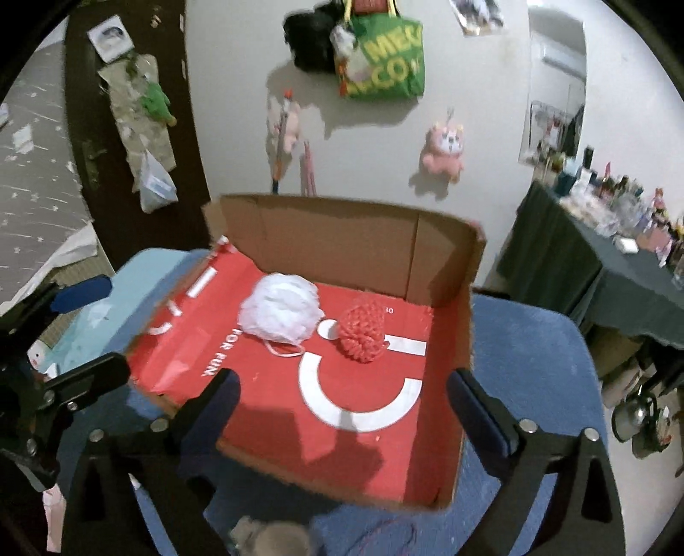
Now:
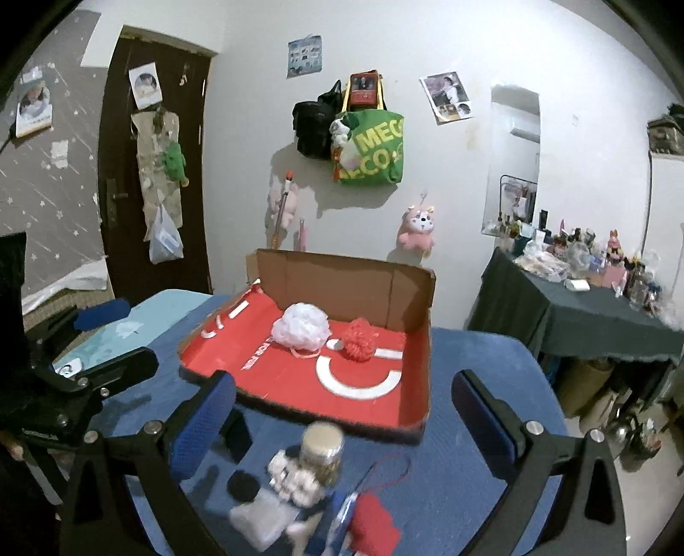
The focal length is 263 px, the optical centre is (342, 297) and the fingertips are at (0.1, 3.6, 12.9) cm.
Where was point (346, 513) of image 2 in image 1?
out of view
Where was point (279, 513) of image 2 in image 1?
out of view
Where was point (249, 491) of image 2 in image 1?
out of view
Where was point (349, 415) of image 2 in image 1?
[338, 475]
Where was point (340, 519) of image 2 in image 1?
out of view
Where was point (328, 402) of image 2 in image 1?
[311, 437]
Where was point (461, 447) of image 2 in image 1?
[485, 505]
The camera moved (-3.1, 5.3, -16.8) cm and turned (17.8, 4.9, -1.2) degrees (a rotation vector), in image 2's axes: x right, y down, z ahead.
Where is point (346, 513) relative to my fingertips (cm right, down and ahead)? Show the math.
Match in image 1: out of view, so can't triangulate
Estimated depth ≈ 18.0 cm
Right of the camera ≈ 0.3 cm
Down from the camera ≈ 19.8 cm
From the fingertips = (right, down, depth) − fingertips = (0.3, 19.8, 18.0) − (0.1, 3.6, 12.9) = (0.2, 16.2, 5.1) cm
Would the fingertips close on that exact spot? no
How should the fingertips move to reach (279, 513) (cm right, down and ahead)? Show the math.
Match in image 1: out of view, so can't triangulate
Estimated depth ≈ 18.9 cm
Right of the camera ≈ -6.3 cm
Down from the camera ≈ 21.5 cm
From the fingertips = (right, down, depth) − fingertips = (-6.3, 21.5, 18.9) − (0.1, 3.6, 12.9) = (-6.4, 17.9, 6.0) cm
Would the fingertips close on that exact spot? no
